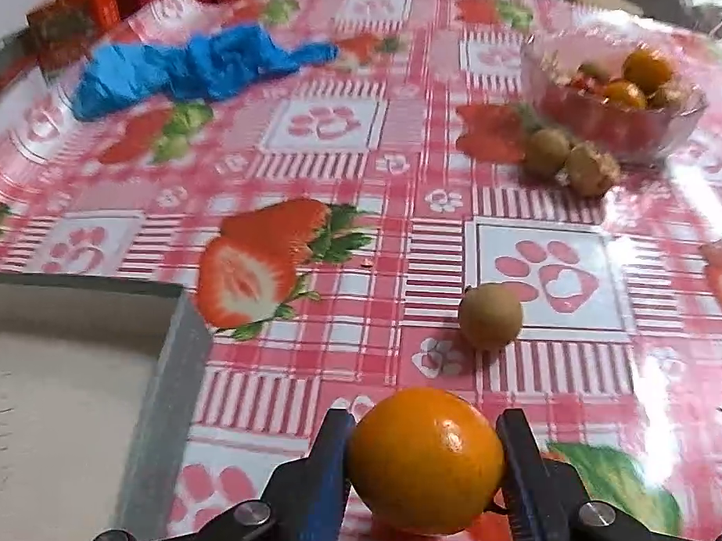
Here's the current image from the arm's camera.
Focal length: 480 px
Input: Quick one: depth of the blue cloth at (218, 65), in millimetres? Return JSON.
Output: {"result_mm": 328}
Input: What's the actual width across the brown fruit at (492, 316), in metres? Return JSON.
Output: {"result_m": 0.024}
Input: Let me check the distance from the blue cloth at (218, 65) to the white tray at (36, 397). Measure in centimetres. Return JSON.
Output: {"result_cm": 28.5}
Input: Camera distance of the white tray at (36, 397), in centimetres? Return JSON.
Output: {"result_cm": 16.1}
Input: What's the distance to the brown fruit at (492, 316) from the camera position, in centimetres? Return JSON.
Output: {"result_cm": 17.8}
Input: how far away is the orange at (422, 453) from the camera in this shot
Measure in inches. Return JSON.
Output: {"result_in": 3.8}
